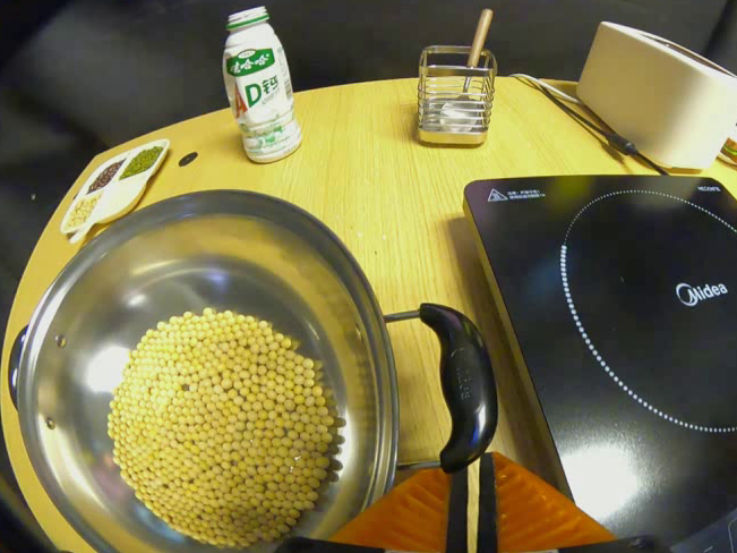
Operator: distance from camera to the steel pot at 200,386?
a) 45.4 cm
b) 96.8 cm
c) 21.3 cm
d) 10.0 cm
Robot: c)
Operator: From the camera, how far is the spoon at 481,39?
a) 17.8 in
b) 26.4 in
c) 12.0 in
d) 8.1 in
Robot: c)
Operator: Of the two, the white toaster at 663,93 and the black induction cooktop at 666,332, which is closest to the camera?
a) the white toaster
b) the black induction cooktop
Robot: b)
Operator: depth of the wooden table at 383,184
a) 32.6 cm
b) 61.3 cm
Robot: a)
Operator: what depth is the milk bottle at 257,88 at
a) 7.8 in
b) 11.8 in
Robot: b)
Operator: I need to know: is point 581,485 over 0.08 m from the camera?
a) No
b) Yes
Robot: b)
